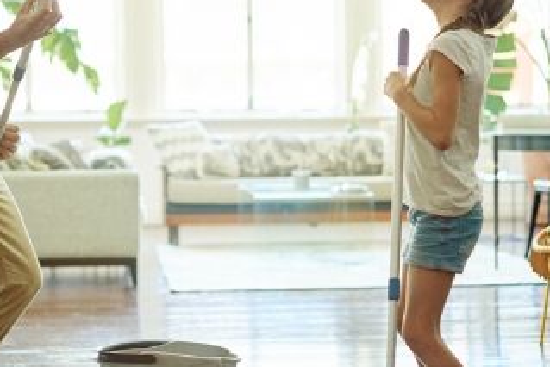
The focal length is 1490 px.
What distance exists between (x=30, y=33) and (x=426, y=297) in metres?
1.14

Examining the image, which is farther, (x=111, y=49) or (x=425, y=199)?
(x=111, y=49)

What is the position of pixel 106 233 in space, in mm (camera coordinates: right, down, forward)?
(-872, 258, 7696)

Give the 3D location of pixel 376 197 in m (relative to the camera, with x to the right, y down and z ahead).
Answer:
(0.69, 0.09, 10.18)

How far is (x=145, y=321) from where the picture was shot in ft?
20.9

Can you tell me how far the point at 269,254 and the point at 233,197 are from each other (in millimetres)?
962

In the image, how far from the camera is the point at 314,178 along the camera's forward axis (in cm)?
1054

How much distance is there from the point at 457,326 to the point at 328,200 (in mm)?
2968

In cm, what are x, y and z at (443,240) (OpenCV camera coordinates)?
(40, 13, 359)

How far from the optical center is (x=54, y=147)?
8.23m

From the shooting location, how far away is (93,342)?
18.9ft

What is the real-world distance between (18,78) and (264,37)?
28.1ft

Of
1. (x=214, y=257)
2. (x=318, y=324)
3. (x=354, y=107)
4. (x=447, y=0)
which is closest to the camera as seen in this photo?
(x=447, y=0)

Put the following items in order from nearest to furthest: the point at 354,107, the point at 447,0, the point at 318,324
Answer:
the point at 447,0, the point at 318,324, the point at 354,107

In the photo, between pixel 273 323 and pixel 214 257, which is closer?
pixel 273 323

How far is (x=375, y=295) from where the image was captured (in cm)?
720

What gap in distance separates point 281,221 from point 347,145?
184 centimetres

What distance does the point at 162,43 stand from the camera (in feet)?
40.4

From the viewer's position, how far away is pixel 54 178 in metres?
7.67

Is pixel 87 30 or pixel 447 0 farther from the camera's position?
pixel 87 30

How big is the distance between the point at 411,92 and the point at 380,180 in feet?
21.8

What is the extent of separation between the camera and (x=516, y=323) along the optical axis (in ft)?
20.6

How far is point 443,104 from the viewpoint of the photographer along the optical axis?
11.5ft
